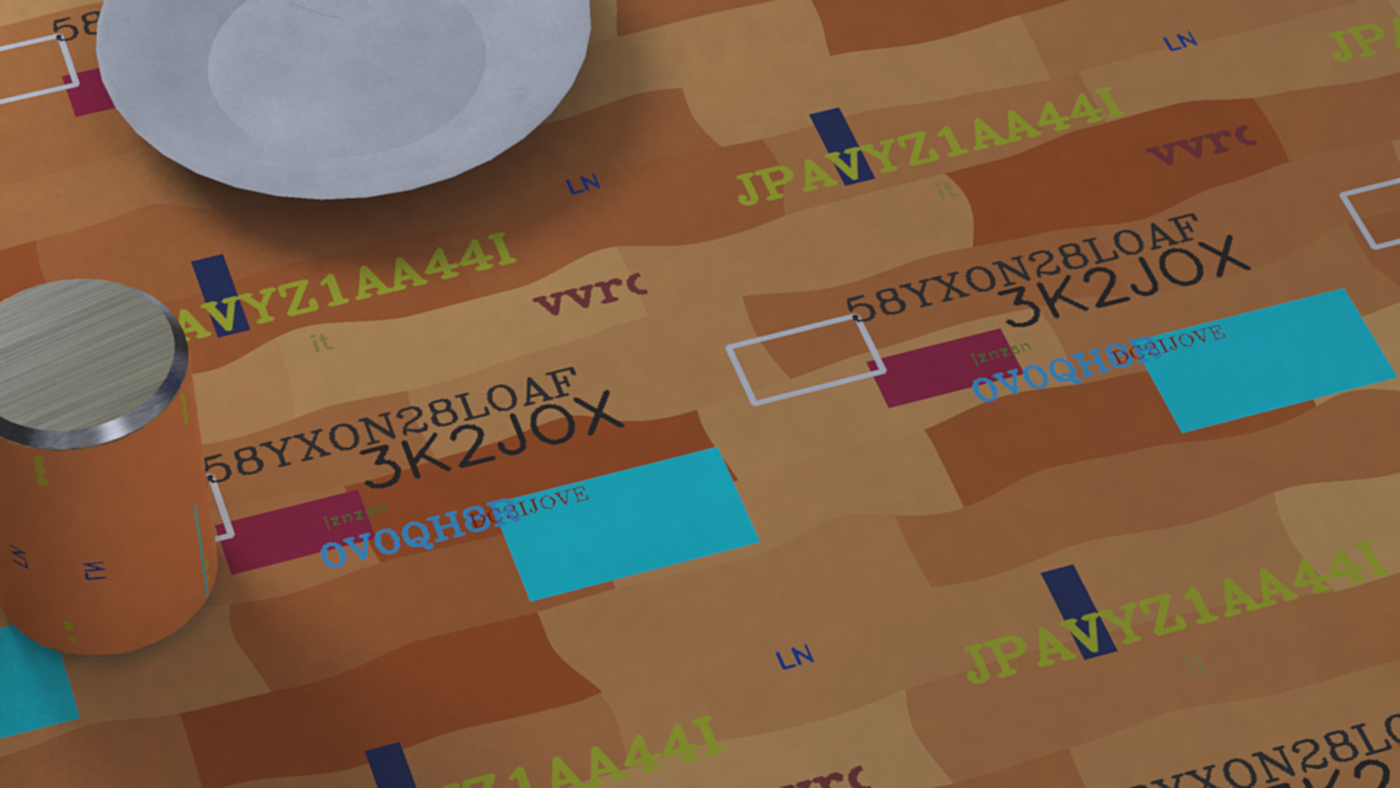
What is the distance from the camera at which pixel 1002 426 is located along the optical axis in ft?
4.980

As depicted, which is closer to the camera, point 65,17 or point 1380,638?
point 1380,638

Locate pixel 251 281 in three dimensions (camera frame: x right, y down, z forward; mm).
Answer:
(-160, -40, 1569)

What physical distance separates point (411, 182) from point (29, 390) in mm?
229

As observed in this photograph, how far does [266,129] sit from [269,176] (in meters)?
0.039

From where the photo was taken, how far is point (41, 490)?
1.388m

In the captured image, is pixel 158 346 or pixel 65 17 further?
pixel 65 17

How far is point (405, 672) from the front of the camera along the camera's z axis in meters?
1.447

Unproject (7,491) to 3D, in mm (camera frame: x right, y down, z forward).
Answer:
(-219, 31, 1396)

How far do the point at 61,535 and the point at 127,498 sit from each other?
0.026m

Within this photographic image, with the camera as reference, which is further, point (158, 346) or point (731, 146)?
point (731, 146)

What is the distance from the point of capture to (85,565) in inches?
55.64

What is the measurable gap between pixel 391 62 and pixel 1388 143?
14.53 inches

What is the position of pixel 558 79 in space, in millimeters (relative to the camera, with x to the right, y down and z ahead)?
(-52, -115, 1609)

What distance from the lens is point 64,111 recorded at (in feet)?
5.345

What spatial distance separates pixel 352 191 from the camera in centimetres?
156.9

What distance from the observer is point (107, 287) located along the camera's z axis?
4.639 ft

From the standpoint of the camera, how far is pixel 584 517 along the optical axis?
4.893 ft

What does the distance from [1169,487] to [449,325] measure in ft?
0.853

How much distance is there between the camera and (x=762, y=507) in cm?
149.4

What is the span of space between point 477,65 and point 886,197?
0.540ft
